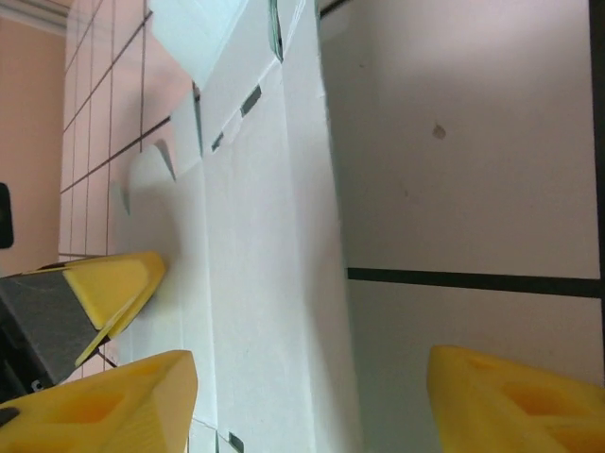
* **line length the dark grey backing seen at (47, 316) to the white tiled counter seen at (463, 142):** 210 mm
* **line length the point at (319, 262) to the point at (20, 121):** 727 mm
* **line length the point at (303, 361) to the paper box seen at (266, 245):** 52 mm
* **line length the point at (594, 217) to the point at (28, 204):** 770 mm
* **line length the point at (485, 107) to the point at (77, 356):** 220 mm
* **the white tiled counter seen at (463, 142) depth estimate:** 100 mm
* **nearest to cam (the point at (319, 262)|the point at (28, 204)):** the point at (319, 262)
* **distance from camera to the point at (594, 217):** 78 mm
